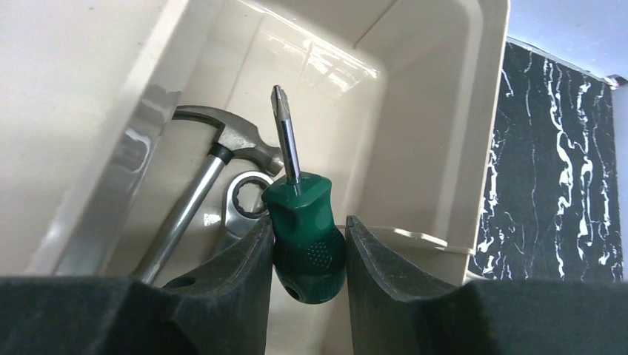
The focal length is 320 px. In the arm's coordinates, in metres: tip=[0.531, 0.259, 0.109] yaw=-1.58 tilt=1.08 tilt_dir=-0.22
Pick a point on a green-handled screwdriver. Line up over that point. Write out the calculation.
Green-handled screwdriver: at (308, 251)
Where the gripper would land: (297, 218)
Offset right in the image ≈ -0.003 m
Offset up in the image ≈ -0.014 m
Image right, in the arm's axes = (cos(yaw), sin(yaw)) = (cos(-1.58), sin(-1.58)) = (-0.009, -1.000)
Image up, in the arm's axes = (-sin(yaw), cos(yaw)) = (1.000, -0.009)
Move = offset right × image right + offset up × image up = -0.003 × (-0.009, -1.000) + (-0.014) × (1.000, -0.009) = (-0.014, 0.003) m
New position = tip + move = (0.531, 0.259) + (-0.014, 0.003) = (0.517, 0.262) m
Length of the move = √((-0.014)² + 0.003²) = 0.014 m
Lined up before moving (within 0.02 m)? 0.014 < 0.02, so yes
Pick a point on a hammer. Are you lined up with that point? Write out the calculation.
Hammer: at (238, 143)
Where the gripper would land: (297, 218)
Offset right in the image ≈ -0.018 m
Offset up in the image ≈ 0.052 m
Image right, in the arm's axes = (cos(yaw), sin(yaw)) = (cos(-1.58), sin(-1.58)) = (-0.009, -1.000)
Image up, in the arm's axes = (-sin(yaw), cos(yaw)) = (1.000, -0.009)
Move = offset right × image right + offset up × image up = -0.018 × (-0.009, -1.000) + 0.052 × (1.000, -0.009) = (0.052, 0.018) m
New position = tip + move = (0.531, 0.259) + (0.052, 0.018) = (0.583, 0.277) m
Length of the move = √(0.052² + 0.018²) = 0.055 m
Lined up (within 0.02 m)? 0.055 ≥ 0.02, so no
